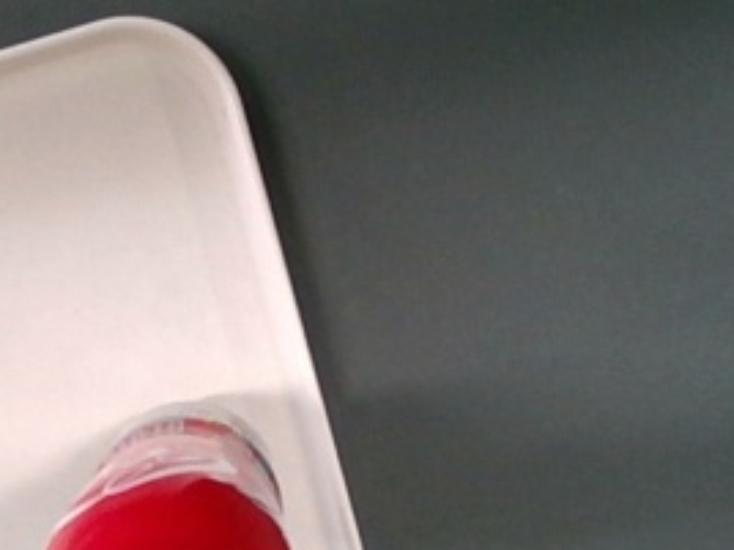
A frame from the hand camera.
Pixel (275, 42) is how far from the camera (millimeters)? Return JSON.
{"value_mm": 322}
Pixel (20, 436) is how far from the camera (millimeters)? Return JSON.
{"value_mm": 318}
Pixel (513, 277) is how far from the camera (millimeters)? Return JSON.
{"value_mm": 331}
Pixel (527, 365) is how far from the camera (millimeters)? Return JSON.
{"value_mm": 332}
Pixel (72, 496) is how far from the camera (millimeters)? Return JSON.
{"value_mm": 320}
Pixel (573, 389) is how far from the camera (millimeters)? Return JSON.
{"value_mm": 334}
